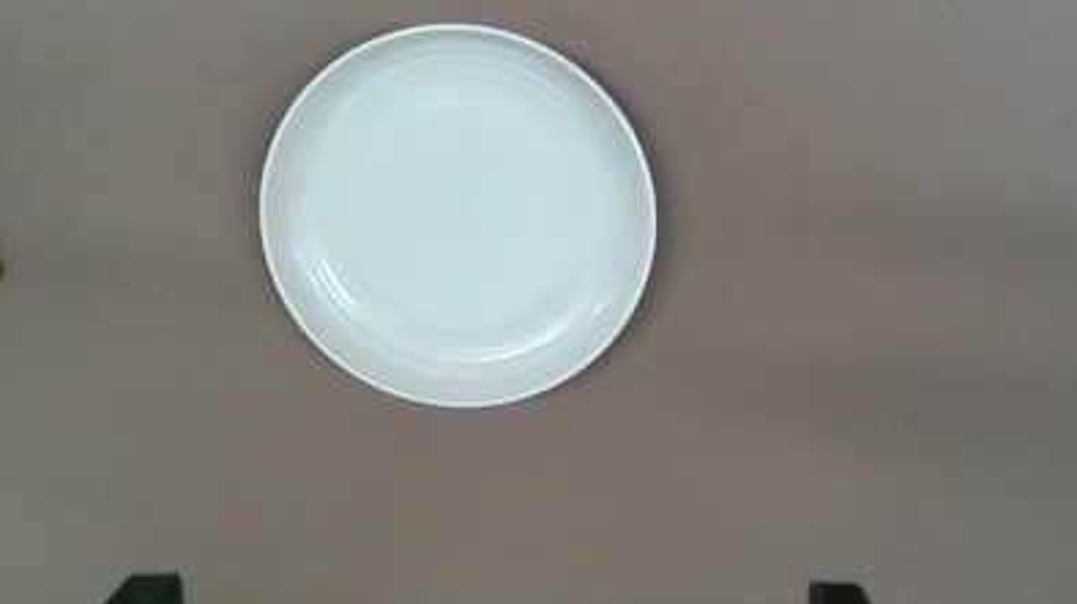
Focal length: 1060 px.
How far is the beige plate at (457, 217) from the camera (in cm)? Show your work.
Physical size ≈ 20.1 cm
Edge pixels: (261, 215), (657, 215)
Size in the image = 657 − 261 = 396 px
Depth = focal length × physical size / size in the image = 1060 × 20.1 / 396 = 53.8 cm
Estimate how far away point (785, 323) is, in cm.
56.1
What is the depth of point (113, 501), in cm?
60.7
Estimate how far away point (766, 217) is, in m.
0.546
